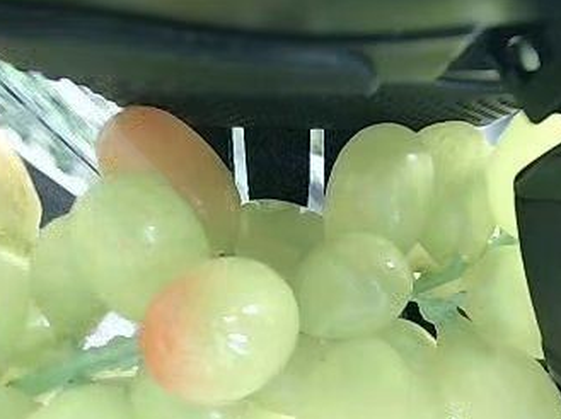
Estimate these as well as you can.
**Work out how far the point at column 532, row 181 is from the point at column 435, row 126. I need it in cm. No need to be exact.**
3 centimetres.

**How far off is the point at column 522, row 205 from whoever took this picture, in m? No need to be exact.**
0.07 metres.

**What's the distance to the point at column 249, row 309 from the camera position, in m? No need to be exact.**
0.07 metres.

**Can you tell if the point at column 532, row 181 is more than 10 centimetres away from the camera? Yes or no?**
No.

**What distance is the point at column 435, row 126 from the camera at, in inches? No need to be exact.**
4 inches.

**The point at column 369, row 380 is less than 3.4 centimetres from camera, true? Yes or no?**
No.

